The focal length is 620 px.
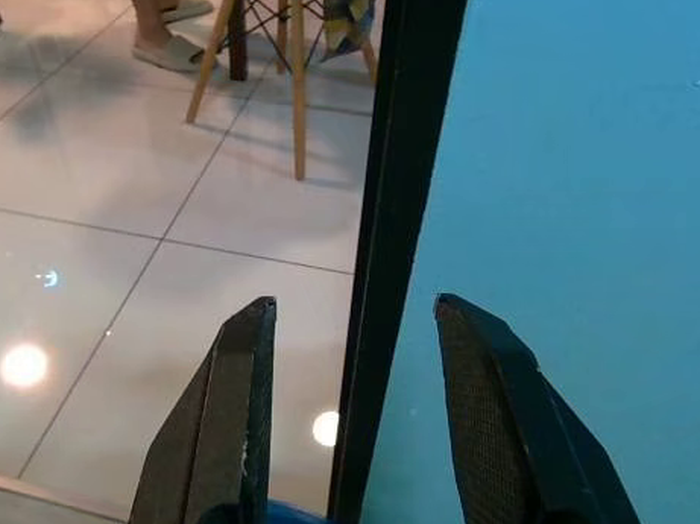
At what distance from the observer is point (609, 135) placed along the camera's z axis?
0.851ft

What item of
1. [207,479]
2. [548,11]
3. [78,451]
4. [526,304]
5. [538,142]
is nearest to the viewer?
[207,479]

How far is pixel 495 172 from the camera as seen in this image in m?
0.282

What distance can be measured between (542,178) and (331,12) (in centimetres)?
95.2

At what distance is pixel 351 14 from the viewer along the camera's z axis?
43.56 inches

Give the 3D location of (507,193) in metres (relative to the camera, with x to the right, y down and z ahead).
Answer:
(0.071, -0.031, 0.289)

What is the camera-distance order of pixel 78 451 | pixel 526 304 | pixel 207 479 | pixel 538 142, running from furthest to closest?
1. pixel 78 451
2. pixel 526 304
3. pixel 538 142
4. pixel 207 479

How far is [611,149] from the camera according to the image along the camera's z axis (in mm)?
264

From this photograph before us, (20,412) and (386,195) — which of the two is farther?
(20,412)

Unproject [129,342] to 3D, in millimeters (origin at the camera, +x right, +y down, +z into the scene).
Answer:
(-352, 129, 970)

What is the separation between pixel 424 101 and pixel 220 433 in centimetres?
20.6

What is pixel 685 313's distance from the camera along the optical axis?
32.2cm

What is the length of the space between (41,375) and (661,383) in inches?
33.57

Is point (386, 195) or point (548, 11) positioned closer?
point (548, 11)

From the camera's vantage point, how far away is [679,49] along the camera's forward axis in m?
0.230

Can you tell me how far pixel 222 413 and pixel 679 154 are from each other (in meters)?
0.242

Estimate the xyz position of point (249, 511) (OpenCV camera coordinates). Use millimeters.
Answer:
(-12, 30, 74)

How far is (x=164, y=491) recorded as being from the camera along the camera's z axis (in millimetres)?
71

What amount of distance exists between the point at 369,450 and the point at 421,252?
0.224 meters

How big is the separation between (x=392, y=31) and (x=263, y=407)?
192 mm

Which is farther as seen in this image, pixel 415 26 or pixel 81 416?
pixel 81 416

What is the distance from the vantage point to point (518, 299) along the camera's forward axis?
33.8 centimetres

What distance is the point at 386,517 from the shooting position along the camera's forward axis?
22.16 inches
